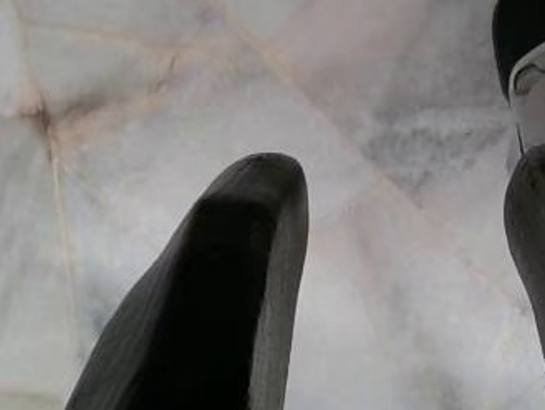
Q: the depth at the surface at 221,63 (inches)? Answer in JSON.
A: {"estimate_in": 26.8}
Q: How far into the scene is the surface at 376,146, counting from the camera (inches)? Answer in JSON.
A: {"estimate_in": 25.9}
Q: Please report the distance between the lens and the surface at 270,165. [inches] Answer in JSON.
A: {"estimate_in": 3.7}
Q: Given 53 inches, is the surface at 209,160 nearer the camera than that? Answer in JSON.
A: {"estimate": true}
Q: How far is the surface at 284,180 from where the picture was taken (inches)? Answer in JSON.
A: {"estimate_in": 3.5}
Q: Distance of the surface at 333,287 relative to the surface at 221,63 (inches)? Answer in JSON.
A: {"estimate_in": 10.1}
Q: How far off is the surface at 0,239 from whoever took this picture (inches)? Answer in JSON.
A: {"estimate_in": 32.2}
